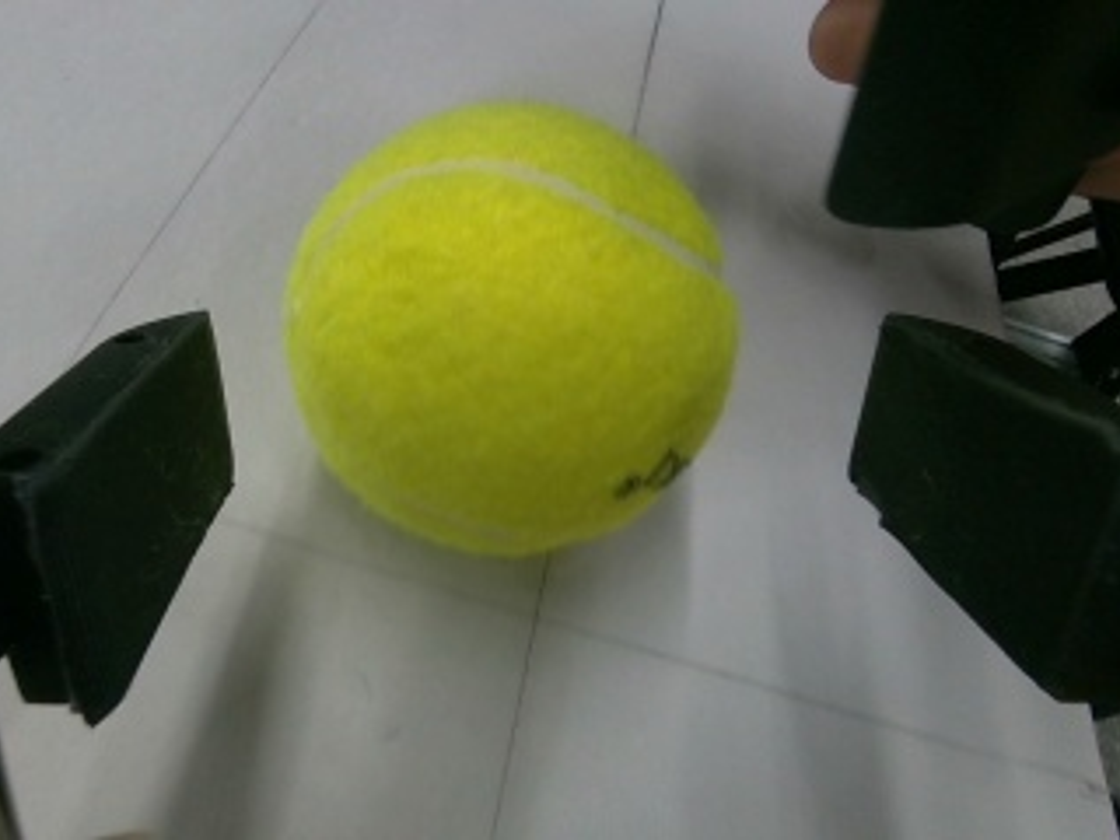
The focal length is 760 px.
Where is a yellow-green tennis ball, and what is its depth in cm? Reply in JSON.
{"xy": [516, 323], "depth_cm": 8.7}
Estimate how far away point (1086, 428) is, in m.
0.056
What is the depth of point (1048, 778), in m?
0.134
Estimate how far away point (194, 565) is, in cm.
12.2
